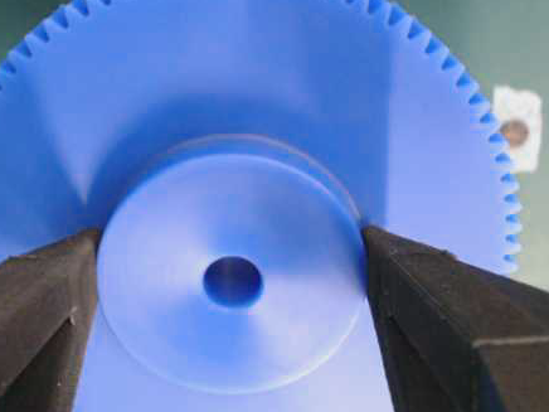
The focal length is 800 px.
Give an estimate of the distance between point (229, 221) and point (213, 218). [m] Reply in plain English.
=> Estimated: 0.003 metres.
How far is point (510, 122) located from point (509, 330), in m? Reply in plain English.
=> I'd say 0.207 metres.
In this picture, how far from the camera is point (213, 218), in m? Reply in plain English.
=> The camera is 0.147 metres from point (213, 218).
